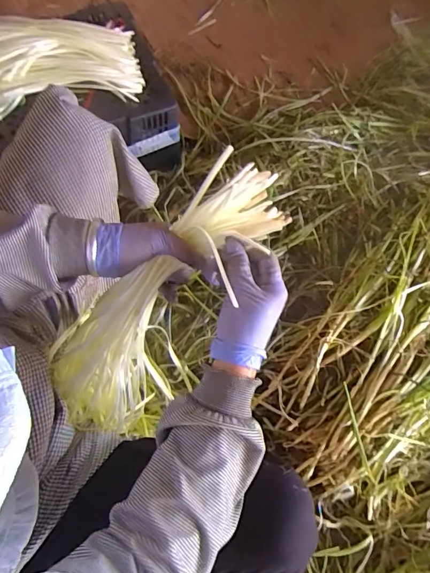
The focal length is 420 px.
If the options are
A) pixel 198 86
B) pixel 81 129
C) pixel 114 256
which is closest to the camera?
pixel 114 256

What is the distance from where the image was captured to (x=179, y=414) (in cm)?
37.0

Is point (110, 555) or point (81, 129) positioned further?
point (81, 129)

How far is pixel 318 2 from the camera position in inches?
48.25

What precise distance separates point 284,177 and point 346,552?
674 mm

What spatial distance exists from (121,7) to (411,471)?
104.1 centimetres

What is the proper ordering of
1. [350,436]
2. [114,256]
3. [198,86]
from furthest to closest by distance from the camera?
[198,86] → [350,436] → [114,256]

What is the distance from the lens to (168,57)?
3.510ft

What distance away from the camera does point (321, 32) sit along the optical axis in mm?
1198

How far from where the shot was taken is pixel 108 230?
40.6 centimetres

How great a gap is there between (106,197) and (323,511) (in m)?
0.62

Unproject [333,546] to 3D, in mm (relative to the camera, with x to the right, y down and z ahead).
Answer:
(201, 440, 714)

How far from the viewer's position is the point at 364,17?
1.22m

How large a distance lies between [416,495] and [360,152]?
67.2 centimetres

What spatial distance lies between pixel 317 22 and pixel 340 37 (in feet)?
0.28

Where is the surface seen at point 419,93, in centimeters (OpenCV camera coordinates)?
(49.7, -46.8, 102.6)

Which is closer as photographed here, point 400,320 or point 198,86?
point 400,320

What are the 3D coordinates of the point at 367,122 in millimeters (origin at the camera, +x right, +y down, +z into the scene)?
(349, -376, 966)

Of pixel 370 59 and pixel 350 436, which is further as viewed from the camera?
pixel 370 59

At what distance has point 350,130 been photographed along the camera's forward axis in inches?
37.04

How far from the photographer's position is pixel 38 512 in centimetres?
41.9

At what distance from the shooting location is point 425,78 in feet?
3.42

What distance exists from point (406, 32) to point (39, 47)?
97.1cm
